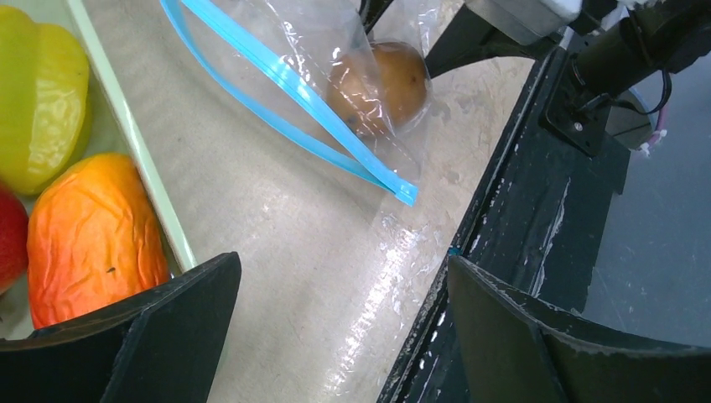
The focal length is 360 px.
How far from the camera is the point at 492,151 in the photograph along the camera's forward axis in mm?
334

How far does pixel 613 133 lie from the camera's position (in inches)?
15.40

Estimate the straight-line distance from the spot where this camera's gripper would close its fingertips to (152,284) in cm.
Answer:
9.6

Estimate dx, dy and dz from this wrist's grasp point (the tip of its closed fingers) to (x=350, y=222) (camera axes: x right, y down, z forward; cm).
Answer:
(0.0, -1.1, 11.6)

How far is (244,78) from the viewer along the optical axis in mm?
272

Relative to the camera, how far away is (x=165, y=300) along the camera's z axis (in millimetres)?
93

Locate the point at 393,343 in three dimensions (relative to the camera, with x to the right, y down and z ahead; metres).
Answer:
(0.023, 0.096, 0.245)

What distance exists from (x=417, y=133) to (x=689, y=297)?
311 mm

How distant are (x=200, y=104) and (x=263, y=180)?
2.78 inches

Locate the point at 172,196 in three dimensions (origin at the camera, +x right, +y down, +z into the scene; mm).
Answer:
(-119, -4, 229)

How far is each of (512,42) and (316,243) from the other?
17.8 centimetres

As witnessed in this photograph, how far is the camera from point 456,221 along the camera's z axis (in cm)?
29.5

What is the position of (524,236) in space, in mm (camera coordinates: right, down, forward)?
(141, 28, 308)

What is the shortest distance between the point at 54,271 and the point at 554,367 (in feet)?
0.62

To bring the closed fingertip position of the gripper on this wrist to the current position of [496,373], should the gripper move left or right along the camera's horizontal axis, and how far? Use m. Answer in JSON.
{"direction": "right", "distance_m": 0.043}

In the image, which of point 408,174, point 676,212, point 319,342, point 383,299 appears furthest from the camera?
point 676,212

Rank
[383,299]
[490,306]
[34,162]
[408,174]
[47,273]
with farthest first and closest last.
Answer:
1. [408,174]
2. [383,299]
3. [34,162]
4. [47,273]
5. [490,306]

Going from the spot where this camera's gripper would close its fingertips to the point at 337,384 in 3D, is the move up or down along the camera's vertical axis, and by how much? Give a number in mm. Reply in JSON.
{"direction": "down", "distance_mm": 89}

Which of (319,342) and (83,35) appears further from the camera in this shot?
(319,342)

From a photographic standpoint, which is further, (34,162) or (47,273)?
(34,162)

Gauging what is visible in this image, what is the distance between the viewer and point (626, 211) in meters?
0.36

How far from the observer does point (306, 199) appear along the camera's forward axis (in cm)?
25.8

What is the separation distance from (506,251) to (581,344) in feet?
0.82

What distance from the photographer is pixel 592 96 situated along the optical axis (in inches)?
15.14

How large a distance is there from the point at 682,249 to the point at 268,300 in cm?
41.2

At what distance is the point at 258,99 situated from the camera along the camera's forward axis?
270 millimetres

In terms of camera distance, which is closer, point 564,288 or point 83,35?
point 83,35
